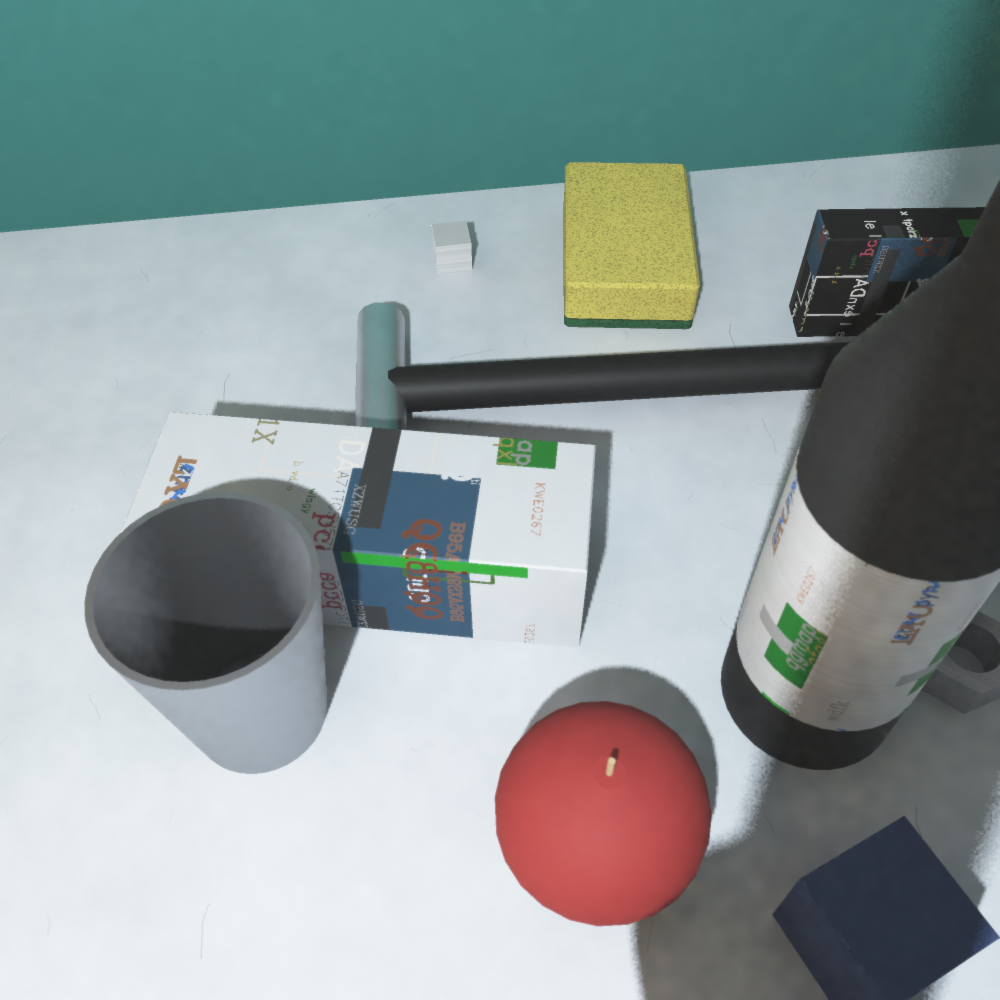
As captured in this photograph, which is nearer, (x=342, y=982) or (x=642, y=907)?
(x=642, y=907)

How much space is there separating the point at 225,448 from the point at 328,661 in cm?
10.7

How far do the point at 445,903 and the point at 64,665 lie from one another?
20.6cm

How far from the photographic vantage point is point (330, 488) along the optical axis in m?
0.440

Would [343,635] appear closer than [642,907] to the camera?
No

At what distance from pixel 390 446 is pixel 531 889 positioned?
0.196 meters

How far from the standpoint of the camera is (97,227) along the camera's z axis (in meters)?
0.650

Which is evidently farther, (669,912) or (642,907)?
(669,912)

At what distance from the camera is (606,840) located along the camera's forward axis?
1.128 ft

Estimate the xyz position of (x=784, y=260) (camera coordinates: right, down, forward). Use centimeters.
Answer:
(17.5, -14.8, 62.6)

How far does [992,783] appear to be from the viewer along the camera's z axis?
1.399 ft

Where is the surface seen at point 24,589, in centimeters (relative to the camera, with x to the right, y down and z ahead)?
(-22.8, 4.3, 48.7)

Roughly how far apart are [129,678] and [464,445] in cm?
17.8

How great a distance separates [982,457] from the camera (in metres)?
0.273

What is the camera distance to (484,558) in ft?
1.371

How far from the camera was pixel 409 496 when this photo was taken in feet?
1.435

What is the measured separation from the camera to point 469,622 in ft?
1.501
